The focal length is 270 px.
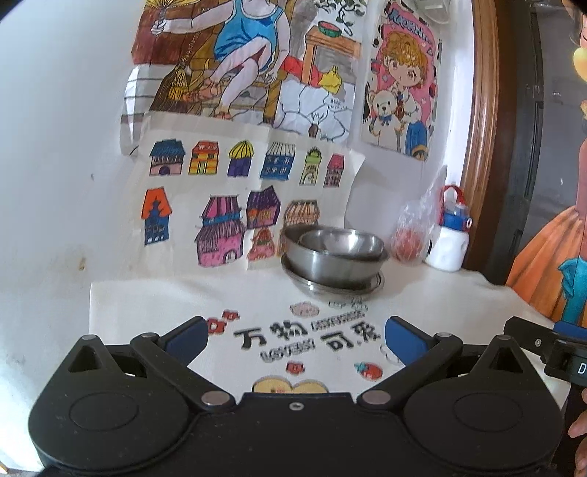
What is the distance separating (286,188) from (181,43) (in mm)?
285

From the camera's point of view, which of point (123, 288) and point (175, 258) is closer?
point (123, 288)

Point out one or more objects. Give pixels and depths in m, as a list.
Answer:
- shallow plate (332,290): 0.368 m
- smaller bowl (341,240): 0.453 m
- large bowl (332,262): 0.355 m

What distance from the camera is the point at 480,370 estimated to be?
0.061 metres

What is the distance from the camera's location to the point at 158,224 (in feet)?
1.156

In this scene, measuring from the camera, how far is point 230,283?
403mm

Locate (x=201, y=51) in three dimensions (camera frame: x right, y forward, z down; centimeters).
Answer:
(-12.8, 28.1, -27.3)

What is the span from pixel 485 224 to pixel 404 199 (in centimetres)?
28.2

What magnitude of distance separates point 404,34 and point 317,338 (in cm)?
63.7

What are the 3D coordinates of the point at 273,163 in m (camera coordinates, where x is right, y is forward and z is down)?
(-0.034, 0.411, -0.138)

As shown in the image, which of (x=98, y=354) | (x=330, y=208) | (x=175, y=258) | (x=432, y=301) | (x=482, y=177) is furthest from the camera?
(x=482, y=177)

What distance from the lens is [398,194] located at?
1.968 ft

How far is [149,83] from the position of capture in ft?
0.869

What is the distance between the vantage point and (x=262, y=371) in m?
0.251

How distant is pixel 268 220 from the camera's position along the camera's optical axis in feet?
1.460

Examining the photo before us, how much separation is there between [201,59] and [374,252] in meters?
0.376

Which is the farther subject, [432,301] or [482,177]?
[482,177]

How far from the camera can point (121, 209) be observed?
31.5 centimetres
